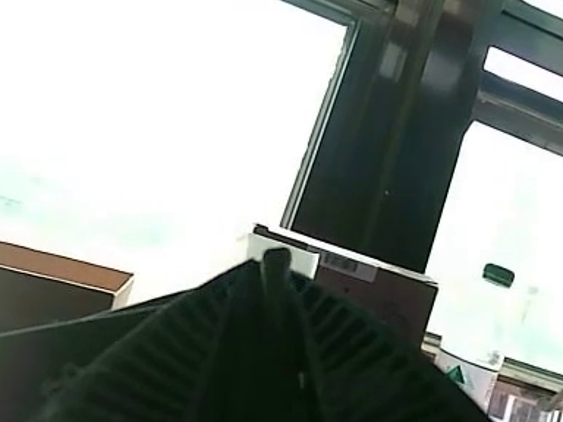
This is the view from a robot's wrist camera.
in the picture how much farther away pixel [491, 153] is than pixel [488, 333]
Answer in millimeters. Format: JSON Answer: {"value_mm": 242}
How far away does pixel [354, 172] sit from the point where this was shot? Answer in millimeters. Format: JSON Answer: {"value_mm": 926}
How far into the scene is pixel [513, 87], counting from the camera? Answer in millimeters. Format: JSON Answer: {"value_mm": 986}
